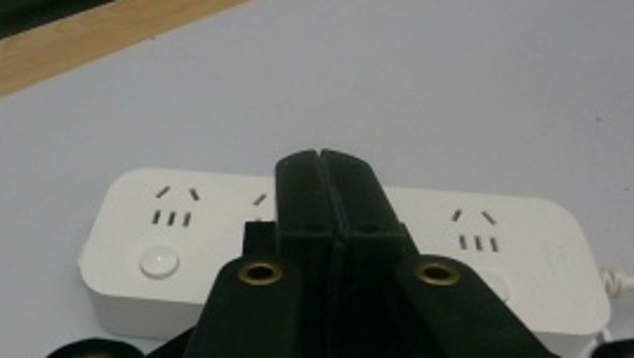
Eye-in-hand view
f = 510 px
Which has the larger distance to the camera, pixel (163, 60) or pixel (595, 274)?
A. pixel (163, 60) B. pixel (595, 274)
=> A.
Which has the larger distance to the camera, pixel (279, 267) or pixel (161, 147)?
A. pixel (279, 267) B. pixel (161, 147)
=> B.
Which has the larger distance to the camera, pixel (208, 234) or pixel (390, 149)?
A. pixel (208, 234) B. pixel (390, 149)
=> B.
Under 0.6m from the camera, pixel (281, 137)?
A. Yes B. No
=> A.
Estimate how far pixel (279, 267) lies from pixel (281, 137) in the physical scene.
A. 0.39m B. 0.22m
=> B.
